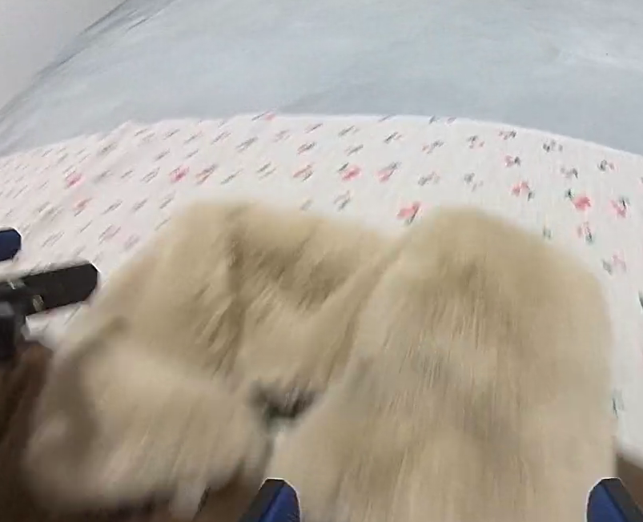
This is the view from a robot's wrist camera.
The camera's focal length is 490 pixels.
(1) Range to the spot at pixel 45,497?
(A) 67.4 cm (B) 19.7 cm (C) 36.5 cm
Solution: (B) 19.7 cm
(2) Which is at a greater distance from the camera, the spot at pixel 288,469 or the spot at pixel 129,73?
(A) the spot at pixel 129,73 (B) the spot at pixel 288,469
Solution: (A) the spot at pixel 129,73
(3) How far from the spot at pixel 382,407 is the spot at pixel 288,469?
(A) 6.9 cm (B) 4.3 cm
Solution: (B) 4.3 cm
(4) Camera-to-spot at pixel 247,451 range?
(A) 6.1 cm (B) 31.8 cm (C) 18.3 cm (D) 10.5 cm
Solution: (C) 18.3 cm
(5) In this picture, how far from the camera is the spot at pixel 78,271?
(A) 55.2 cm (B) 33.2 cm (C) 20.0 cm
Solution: (C) 20.0 cm
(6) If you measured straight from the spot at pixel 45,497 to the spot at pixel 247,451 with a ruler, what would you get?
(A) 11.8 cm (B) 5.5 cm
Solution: (A) 11.8 cm
